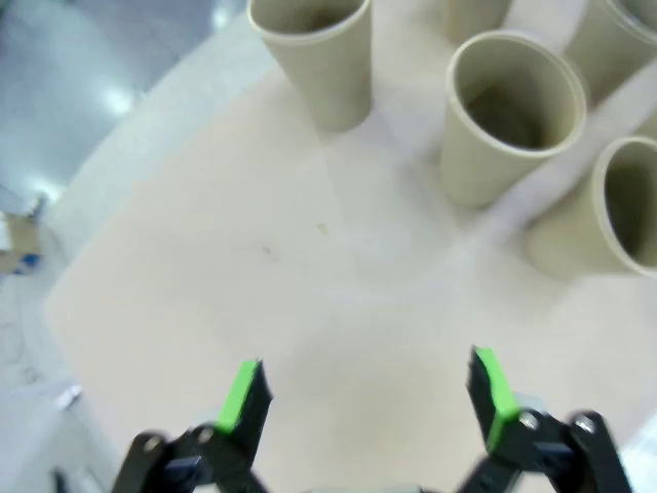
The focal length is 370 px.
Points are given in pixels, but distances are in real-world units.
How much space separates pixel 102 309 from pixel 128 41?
1.90m

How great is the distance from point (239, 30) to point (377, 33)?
141.7cm

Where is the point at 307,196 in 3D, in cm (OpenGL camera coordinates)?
(-2.1, 5.5, -35.6)

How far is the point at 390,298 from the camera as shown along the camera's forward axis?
1.086 ft

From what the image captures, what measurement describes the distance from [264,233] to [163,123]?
1.37m

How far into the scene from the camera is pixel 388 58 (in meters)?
0.36

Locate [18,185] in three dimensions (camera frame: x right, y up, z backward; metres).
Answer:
(-1.806, 0.399, -1.598)

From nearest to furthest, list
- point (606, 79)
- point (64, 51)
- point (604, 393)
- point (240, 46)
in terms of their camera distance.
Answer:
point (606, 79)
point (604, 393)
point (240, 46)
point (64, 51)

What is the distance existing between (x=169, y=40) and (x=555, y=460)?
2020 mm

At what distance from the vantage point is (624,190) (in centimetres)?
21.3

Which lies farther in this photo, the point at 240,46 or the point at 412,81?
the point at 240,46

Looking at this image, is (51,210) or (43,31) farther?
(43,31)

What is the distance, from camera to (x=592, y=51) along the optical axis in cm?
23.4

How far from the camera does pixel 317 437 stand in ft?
1.07

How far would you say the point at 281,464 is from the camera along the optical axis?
0.33 meters

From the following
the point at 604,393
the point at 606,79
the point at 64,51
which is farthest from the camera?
the point at 64,51

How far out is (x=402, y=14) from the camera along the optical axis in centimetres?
36.8

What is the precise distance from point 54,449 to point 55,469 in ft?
0.45

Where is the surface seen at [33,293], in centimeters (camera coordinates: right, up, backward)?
(-150.9, -19.9, -146.5)

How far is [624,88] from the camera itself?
31.2cm

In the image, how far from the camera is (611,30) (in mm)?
193

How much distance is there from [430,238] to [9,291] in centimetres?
222.6

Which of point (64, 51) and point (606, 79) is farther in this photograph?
point (64, 51)
